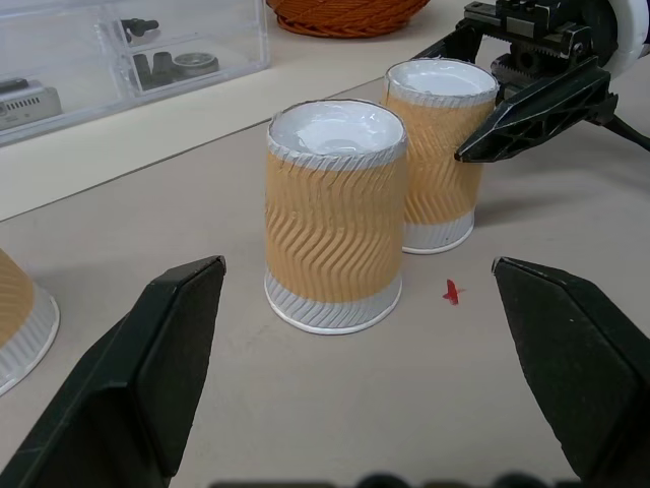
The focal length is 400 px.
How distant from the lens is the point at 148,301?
0.073 m

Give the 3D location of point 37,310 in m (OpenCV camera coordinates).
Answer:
(-0.139, 0.032, 0.192)

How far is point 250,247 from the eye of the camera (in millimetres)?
237

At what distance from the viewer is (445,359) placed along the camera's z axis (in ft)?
0.595

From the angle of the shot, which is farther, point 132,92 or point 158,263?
point 132,92

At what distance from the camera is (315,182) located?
151 mm

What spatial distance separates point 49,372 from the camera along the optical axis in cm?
17.9

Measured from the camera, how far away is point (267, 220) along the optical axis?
7.00 inches

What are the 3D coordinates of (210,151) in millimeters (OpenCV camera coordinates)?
(-92, -74, 320)

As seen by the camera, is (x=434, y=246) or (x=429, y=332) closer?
(x=429, y=332)

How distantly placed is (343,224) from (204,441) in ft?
0.331

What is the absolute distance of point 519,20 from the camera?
0.703ft

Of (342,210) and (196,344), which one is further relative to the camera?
(342,210)

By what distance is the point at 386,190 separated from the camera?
0.527 ft

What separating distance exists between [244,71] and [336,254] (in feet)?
1.136

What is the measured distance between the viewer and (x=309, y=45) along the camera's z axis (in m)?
0.515

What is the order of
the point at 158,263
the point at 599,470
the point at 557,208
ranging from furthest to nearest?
the point at 557,208, the point at 158,263, the point at 599,470

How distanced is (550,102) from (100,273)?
9.72 inches

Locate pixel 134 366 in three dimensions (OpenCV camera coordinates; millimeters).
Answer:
(-29, 18, 60)

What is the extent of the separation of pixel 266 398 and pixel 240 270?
0.078 metres

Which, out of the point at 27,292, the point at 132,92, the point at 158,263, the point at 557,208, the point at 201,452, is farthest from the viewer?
the point at 132,92

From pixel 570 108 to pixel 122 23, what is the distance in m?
0.361

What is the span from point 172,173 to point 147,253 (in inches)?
3.42
